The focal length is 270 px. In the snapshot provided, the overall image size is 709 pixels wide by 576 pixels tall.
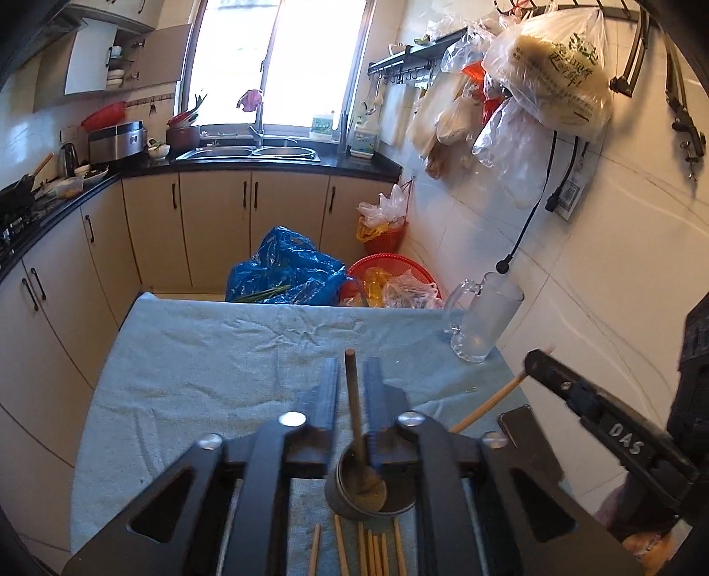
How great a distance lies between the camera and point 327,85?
1.38 m

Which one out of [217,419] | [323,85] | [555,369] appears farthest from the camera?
[323,85]

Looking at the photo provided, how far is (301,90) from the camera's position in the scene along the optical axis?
4.502ft

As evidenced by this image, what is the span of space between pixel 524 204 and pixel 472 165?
0.30 metres

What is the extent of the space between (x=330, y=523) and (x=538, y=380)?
25.1 cm

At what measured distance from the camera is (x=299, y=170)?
3.780 ft

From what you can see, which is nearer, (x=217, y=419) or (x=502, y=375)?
(x=217, y=419)

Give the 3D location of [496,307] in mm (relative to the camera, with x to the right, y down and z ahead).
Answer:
(231, 19, 392)

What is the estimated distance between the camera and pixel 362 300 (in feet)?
2.53

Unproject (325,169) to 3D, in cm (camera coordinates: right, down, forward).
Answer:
(-12.7, -58.7, 117.6)

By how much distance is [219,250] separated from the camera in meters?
1.30

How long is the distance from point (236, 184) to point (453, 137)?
95.3 cm

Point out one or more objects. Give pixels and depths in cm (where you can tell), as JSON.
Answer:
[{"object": "dark wooden chopstick", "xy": [355, 399]}, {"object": "grey metal utensil holder", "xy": [343, 499], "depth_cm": 17.9}]

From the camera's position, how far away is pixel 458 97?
63.2cm

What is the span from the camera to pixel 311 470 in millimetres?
64

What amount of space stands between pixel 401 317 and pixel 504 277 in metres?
0.21

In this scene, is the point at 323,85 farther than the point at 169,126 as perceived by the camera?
Yes

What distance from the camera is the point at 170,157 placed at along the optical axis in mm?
1078
